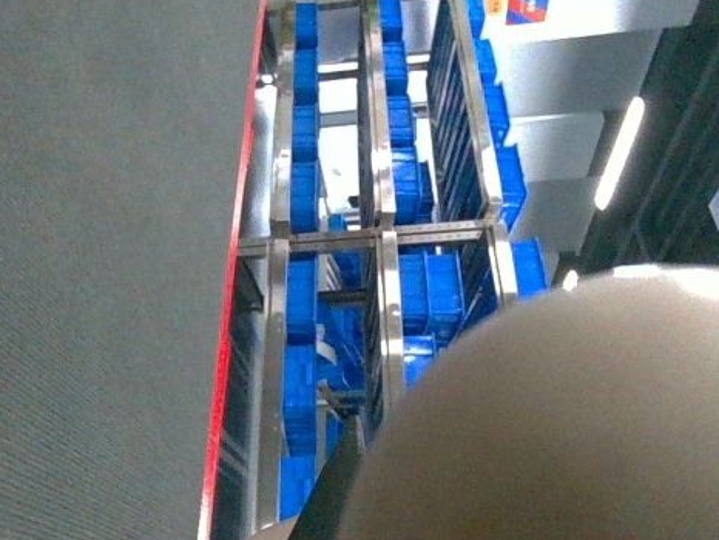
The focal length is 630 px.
Q1. Report the depth value at the surface at (93, 156).
A. 48.1 cm
B. 33.0 cm
A1. B. 33.0 cm

Q2. What distance is the surface at (474, 378) from the camera at?
A. 13.8 cm
B. 7.5 cm
C. 4.1 cm
D. 25.3 cm
A2. B. 7.5 cm

Q3. Can you measure the surface at (93, 156) to the surface at (474, 378)?
A. 8.8 cm
B. 57.5 cm
C. 30.7 cm
D. 16.4 cm
A3. C. 30.7 cm

Q4. I'm trying to figure out if the surface at (483, 438) or the surface at (104, 533) is closer to the camera. Which?
A. the surface at (104, 533)
B. the surface at (483, 438)
A4. B. the surface at (483, 438)

Q5. Find the distance between the surface at (653, 306) and the camera.
A. 24.9 cm
B. 7.3 cm
C. 13.5 cm
A5. B. 7.3 cm

Q6. Which would the camera see as farther away: the surface at (213, 389) or the surface at (599, 286)?
A. the surface at (213, 389)
B. the surface at (599, 286)
A6. A. the surface at (213, 389)

